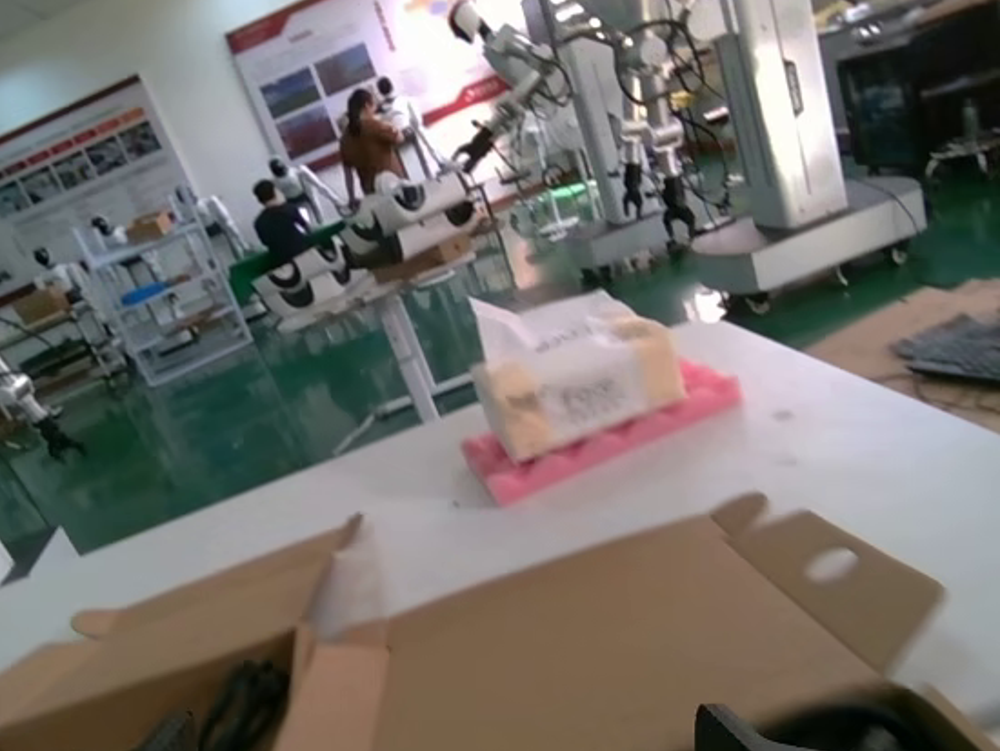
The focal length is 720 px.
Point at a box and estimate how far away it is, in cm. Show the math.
Position in the image: (524, 704)
Opposite edges: (291, 710), (907, 643)
Size in pixels = √((907 - 291)² + (710 - 643)²) = 620 px
Actual size ≈ 28.9 cm
Distance from the camera = focal length · actual size / size in pixels = 720 · 28.9 / 620 = 33.6 cm
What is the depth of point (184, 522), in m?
0.866
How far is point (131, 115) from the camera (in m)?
6.210
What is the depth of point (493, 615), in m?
0.458
